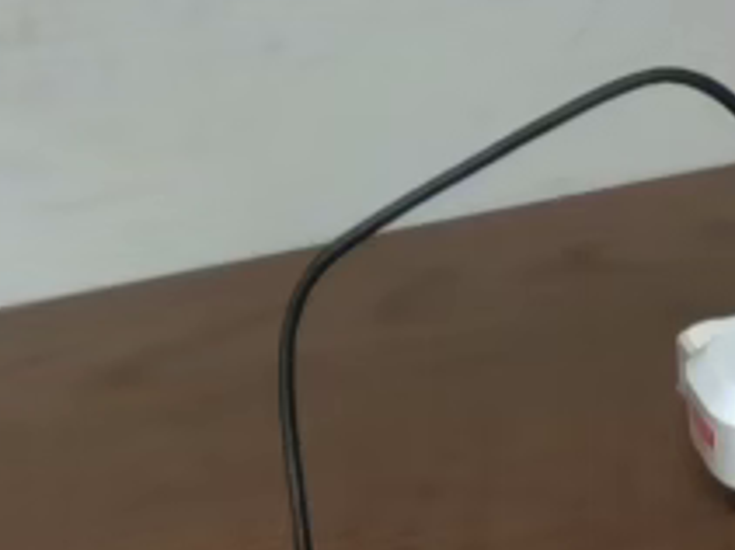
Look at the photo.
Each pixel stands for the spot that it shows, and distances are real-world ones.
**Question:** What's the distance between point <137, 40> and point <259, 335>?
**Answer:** Somewhere around 0.162m.

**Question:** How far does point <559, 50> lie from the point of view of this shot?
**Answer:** I'd say 0.599m.

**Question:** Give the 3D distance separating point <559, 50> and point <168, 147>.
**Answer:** Just about 0.211m.

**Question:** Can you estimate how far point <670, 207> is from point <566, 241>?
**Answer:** They're about 0.064m apart.

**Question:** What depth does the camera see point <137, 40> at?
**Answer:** About 0.583m.

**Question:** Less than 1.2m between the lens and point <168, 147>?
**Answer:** yes

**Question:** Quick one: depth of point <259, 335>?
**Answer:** 0.555m.

